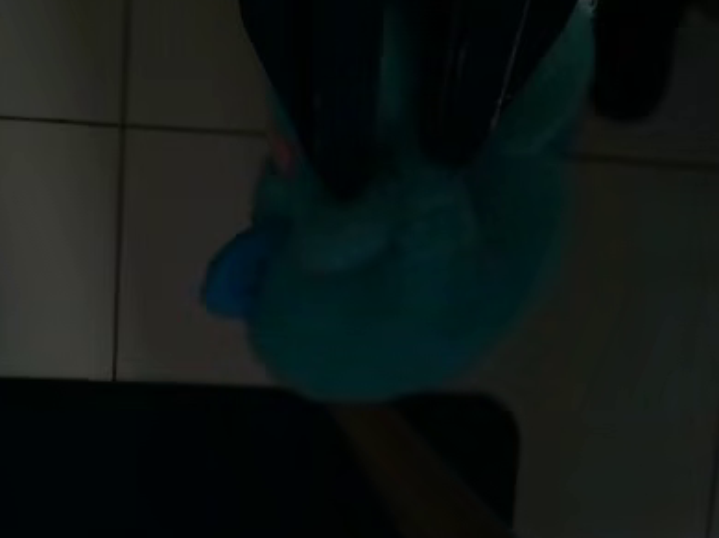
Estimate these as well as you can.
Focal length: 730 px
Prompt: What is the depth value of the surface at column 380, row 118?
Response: 9.2 cm

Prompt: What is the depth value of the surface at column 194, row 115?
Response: 60.6 cm

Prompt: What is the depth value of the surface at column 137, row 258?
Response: 62.3 cm

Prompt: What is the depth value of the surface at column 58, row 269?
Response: 62.0 cm

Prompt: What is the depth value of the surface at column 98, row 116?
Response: 59.7 cm

